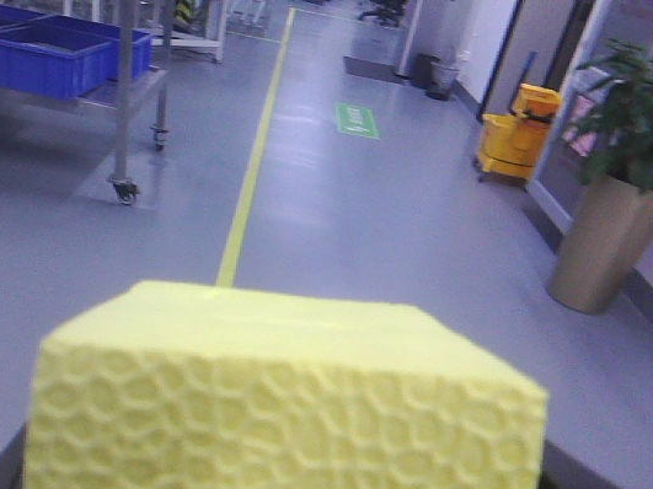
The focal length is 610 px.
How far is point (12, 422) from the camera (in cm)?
140.8
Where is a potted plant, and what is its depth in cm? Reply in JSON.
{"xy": [608, 184], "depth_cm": 217.3}
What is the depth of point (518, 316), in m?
2.151
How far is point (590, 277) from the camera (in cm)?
221.4
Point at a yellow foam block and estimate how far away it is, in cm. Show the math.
Pixel: (282, 441)
Endpoints: (27, 435), (542, 435)
Span in the image = 542 - 27 = 515 px
Physical span ≈ 6.2 cm
Depth = focal length × physical span / span in the image = 610 × 6.2 / 515 = 7.3 cm
